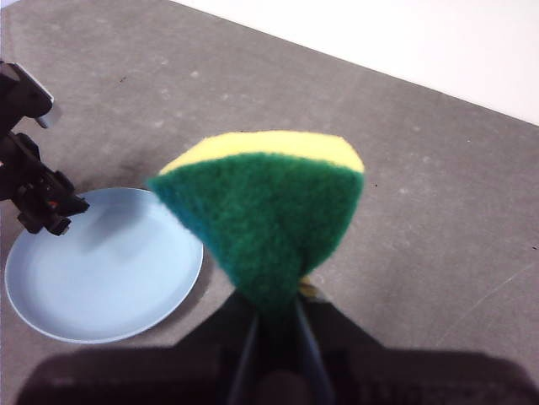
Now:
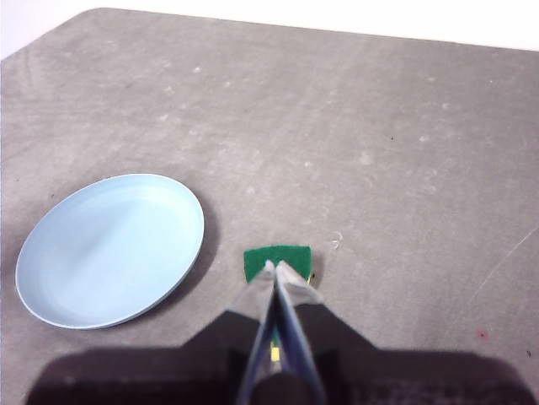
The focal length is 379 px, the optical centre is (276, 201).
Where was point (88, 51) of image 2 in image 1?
[79, 29]
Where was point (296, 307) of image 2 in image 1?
on the gripper
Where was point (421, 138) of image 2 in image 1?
[401, 190]
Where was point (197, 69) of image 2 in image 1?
[195, 74]
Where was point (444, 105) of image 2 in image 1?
[425, 159]
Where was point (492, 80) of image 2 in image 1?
[469, 140]
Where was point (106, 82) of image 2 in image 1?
[98, 70]
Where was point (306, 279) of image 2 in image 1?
hidden
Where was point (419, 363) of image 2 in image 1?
on the gripper
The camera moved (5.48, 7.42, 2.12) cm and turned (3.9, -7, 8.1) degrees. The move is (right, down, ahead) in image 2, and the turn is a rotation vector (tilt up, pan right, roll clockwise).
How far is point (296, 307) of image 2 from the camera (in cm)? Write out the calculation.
In image 1: it moves with the camera, so can't triangulate
Estimated depth ≈ 9.7 cm
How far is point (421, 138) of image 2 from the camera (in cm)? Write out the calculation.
In image 1: (401, 190)
Lens distortion: small
Without the rotation = (401, 190) rotated by (-3.9, 7, -8.1) degrees = (453, 194)
Shift in y = 194 − 138 = 56 px
Pixels from centre = 194 − 201 = -7 px
Depth = (focal length × move down − pixels from centre × move ahead) / shift = (379 × 7.42 − (-7) × 2.12) / 56 = (2812.18 − (-14.84)) / 56 = 2827.02 / 56 = 50.5 cm
